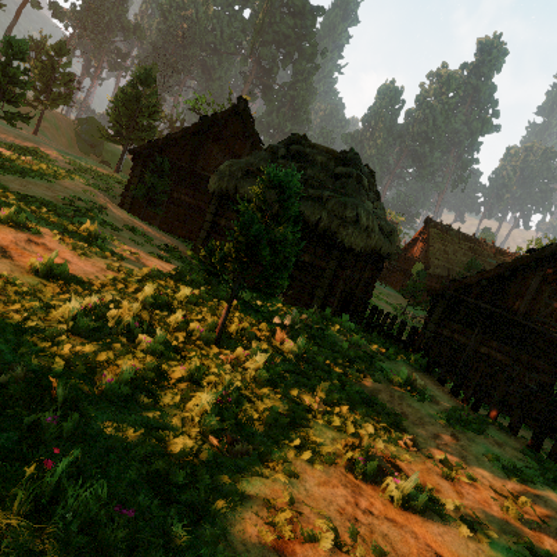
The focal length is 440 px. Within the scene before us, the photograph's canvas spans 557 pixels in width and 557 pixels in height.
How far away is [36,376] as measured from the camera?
211 inches

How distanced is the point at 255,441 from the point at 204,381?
4.66 ft

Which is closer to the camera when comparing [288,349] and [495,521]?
[495,521]

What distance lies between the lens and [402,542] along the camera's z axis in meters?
4.85

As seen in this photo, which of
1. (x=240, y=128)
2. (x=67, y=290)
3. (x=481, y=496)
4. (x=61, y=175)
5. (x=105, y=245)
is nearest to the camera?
(x=481, y=496)

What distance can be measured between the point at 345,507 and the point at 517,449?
5.97m

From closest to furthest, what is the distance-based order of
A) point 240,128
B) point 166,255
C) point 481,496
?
point 481,496
point 166,255
point 240,128

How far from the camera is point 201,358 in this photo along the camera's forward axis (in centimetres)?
758

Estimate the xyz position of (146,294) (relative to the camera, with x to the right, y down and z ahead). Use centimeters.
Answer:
(-279, 35, 950)

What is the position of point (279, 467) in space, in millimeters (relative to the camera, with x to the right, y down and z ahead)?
(18, 2293, 5334)

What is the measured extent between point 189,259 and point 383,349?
28.3ft

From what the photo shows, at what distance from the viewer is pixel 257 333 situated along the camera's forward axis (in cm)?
1014

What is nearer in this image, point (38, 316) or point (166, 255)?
point (38, 316)

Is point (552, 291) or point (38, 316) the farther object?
point (552, 291)

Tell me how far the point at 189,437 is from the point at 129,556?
6.19ft

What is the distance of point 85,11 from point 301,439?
79.5m

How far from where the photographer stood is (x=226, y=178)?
1763 centimetres

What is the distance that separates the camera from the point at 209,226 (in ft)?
60.1

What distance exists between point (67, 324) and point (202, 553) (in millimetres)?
4325

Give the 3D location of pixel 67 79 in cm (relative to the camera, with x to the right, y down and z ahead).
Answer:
(-1962, -1849, 4214)

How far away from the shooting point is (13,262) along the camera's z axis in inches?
342

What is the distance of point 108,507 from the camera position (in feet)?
12.5

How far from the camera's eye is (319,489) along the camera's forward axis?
5.24 m
